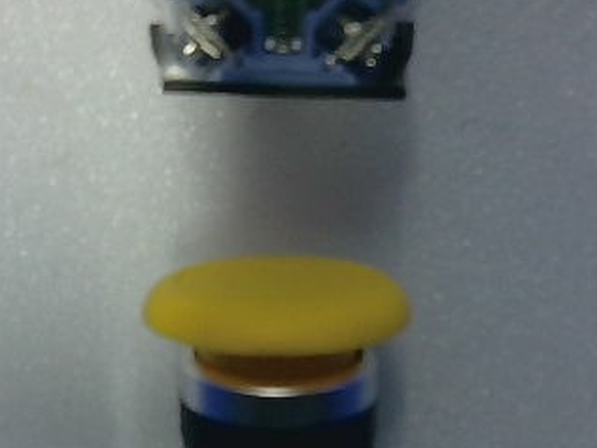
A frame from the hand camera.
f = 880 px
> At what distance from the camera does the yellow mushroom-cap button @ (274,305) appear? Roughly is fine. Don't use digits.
Thirteen centimetres
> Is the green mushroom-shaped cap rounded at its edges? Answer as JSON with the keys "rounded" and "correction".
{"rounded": true, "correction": "The cap is yellow, not green."}
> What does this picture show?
A yellow mushroom-shaped button is seen side-on against a pale grey surface, with part of a blue and black piece with metal screws at the top edge.
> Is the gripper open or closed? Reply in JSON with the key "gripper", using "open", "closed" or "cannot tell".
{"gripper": "cannot tell"}
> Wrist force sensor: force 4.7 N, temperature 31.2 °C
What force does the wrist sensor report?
The wrist sensor reports a force of 4.7 N.
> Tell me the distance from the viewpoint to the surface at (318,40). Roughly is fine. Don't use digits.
Twelve centimetres
